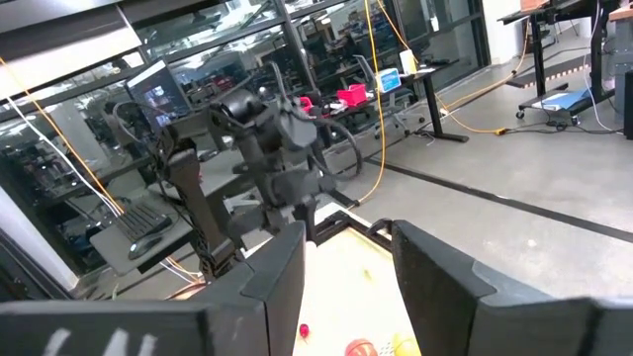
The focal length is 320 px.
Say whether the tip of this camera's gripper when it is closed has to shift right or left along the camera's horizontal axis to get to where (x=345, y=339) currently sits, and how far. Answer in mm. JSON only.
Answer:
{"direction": "right", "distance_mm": 32}

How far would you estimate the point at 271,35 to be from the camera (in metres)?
3.739

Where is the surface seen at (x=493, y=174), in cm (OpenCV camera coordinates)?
(135.2, -3.7, 254.5)

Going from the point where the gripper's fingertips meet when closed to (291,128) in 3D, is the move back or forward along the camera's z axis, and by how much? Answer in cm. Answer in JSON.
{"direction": "forward", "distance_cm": 36.6}

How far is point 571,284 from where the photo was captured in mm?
1504

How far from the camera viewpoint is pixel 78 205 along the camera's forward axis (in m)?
3.363

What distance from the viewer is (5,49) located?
2766 millimetres

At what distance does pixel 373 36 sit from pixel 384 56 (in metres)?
0.321

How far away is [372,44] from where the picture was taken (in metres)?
3.869

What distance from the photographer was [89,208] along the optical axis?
340.8cm

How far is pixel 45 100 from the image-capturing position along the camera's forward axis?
304.8cm

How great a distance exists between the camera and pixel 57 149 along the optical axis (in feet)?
10.391

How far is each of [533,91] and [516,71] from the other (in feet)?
2.955

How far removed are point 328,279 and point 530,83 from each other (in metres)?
4.266

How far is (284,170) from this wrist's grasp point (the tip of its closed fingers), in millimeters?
402

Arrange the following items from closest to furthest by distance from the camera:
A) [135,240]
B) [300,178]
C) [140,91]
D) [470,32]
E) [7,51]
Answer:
[300,178] < [135,240] < [140,91] < [7,51] < [470,32]

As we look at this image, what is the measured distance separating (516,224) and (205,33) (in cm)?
346.7

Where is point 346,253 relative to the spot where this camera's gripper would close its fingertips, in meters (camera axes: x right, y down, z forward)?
(0.050, 0.174, 0.724)

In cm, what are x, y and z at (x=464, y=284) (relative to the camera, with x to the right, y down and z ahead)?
(2.8, 2.1, 6.3)

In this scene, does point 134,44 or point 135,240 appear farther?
point 134,44

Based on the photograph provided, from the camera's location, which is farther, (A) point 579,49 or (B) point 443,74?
(B) point 443,74

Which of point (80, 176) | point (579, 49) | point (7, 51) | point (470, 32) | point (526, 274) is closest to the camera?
point (526, 274)

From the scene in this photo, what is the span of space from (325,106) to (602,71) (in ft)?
7.819

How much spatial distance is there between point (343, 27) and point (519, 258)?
330.5 centimetres

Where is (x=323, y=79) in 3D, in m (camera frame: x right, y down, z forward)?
(0.010, -1.198, 3.859)

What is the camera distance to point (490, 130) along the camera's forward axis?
10.675ft
